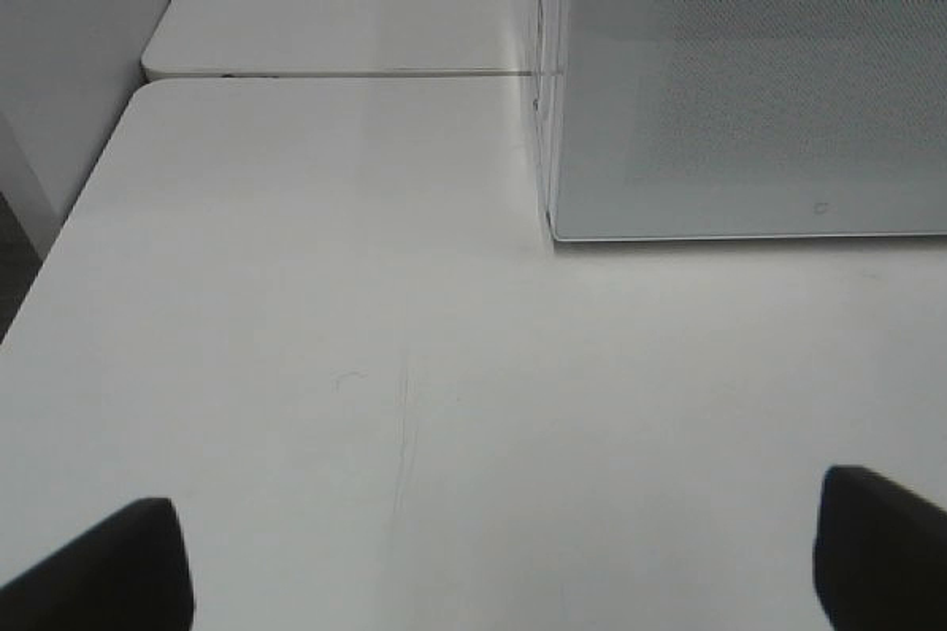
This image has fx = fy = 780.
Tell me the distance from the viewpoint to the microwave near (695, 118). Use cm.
45.9 cm
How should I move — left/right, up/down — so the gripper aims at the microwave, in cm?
11.7 cm right / 3.4 cm up
